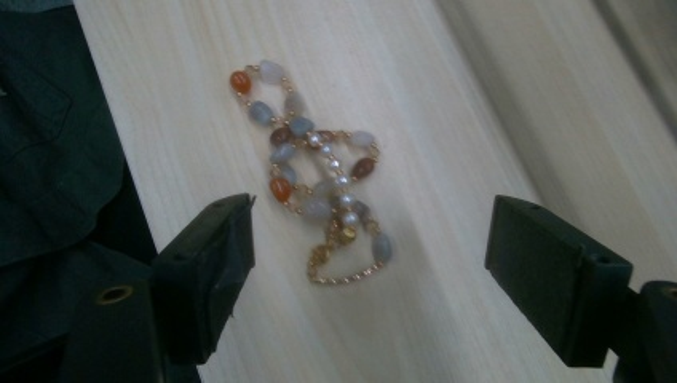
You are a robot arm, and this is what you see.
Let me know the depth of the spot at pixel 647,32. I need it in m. 0.158 metres
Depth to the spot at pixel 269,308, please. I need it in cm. 13.2 centimetres
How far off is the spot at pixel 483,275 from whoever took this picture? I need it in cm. 13.7 centimetres
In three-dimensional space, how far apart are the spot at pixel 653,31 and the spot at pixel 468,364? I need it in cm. 17.0 centimetres
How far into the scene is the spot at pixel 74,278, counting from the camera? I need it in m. 0.193 metres
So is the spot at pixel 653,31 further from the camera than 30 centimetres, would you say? nope
